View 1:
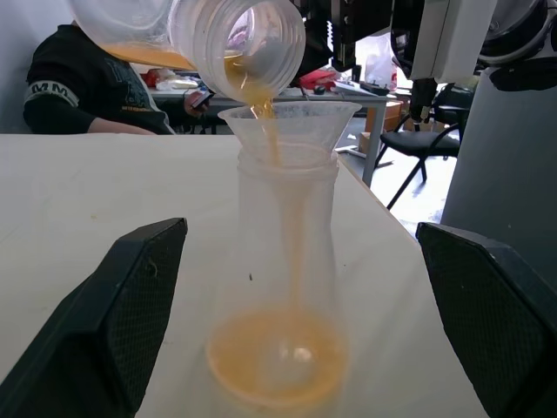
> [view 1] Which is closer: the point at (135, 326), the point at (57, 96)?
It looks like the point at (135, 326) is nearer.
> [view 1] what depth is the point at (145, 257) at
Somewhere near 7.0 centimetres.
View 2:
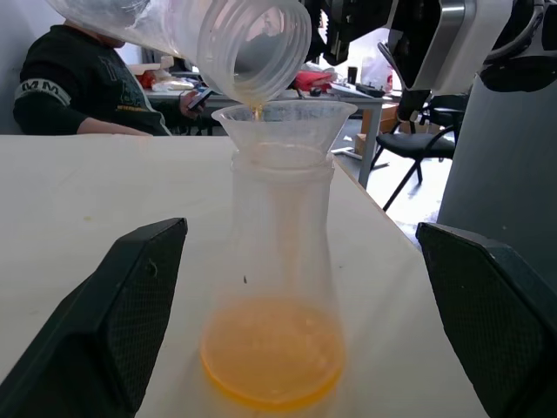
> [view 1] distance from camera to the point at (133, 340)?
Looks like 6.4 centimetres.
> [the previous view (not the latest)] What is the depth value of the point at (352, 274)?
Estimated at 28.9 centimetres.
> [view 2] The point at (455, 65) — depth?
15.1 centimetres.
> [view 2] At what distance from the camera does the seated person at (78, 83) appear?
It's about 85.6 centimetres away.
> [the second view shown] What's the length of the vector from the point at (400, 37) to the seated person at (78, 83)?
About 91.9 centimetres, straight-line.
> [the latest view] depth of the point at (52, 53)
The point at (52, 53) sits about 84.1 centimetres away.
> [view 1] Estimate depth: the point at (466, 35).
Around 13.6 centimetres.
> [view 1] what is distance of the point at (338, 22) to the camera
Approximately 16.3 centimetres.
